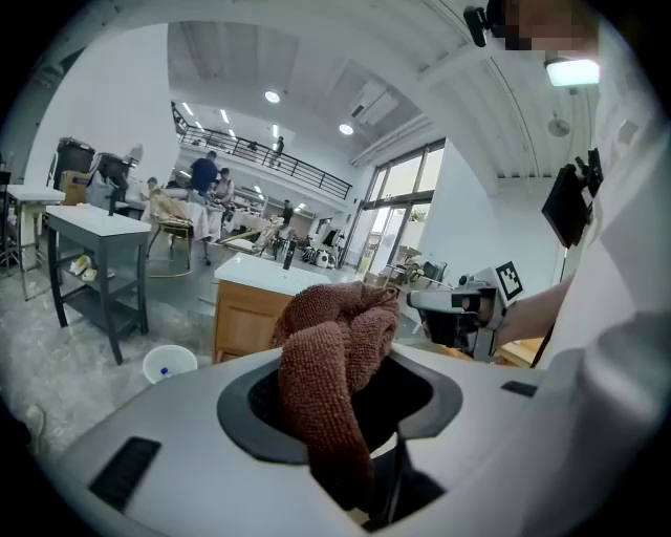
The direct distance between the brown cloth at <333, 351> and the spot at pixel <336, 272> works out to 452 cm.
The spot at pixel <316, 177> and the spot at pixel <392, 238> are 412 cm apart.
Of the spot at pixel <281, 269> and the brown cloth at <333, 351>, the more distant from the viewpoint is the spot at pixel <281, 269>.
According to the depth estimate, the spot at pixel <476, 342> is 19 cm from the camera.
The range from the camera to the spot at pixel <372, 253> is 476 cm.
